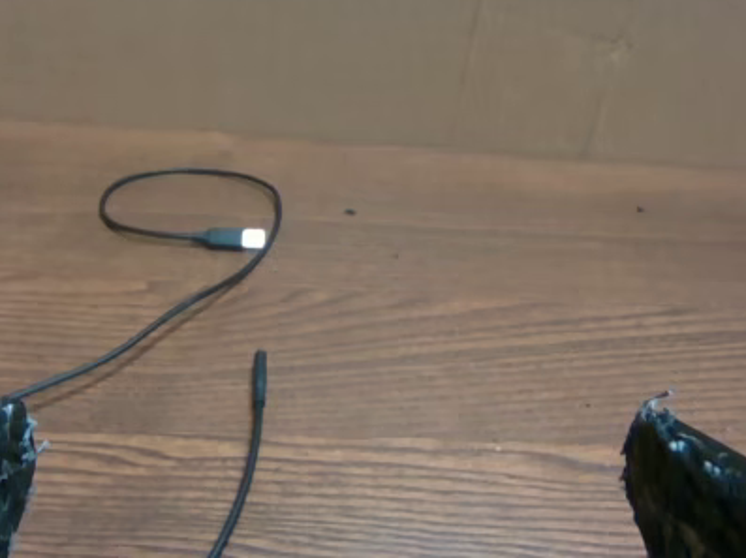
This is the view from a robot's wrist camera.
| lateral correction for the silver plug at (237,235) | left |
| the silver plug at (237,235) depth (from camera) | 439 mm |
